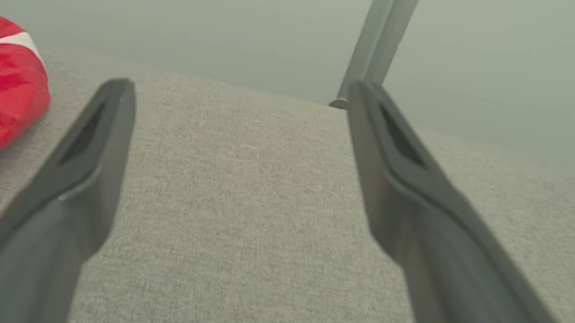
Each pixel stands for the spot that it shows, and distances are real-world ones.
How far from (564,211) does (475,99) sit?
0.44 meters

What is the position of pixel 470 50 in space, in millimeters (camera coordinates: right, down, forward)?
(280, -172, 837)

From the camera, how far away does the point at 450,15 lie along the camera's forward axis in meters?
0.80

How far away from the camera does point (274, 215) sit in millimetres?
352

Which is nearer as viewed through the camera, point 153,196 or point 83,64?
point 153,196

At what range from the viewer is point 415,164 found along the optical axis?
0.288 feet

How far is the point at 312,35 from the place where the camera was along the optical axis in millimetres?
789

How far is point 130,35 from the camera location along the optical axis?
76.3cm

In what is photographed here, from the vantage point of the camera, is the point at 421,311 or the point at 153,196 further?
the point at 153,196

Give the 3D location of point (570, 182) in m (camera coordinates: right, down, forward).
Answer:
(0.264, 0.017, 0.542)

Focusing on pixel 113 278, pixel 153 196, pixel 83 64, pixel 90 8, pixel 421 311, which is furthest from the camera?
pixel 90 8

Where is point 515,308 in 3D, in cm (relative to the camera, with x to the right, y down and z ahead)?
(2.7, 1.7, 7.0)

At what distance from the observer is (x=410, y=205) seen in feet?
0.27

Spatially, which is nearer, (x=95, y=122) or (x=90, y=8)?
(x=95, y=122)

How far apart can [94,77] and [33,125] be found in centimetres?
9.5

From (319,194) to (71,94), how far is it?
0.20 metres

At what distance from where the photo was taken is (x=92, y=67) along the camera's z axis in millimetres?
446

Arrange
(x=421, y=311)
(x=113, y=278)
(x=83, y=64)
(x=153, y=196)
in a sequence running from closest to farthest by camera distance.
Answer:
(x=421, y=311) → (x=113, y=278) → (x=153, y=196) → (x=83, y=64)

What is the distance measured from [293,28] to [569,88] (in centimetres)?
45.3

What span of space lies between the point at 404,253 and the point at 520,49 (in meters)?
0.85

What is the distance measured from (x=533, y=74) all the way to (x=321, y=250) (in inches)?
26.37

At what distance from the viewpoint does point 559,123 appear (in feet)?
3.03

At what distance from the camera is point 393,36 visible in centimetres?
81.3
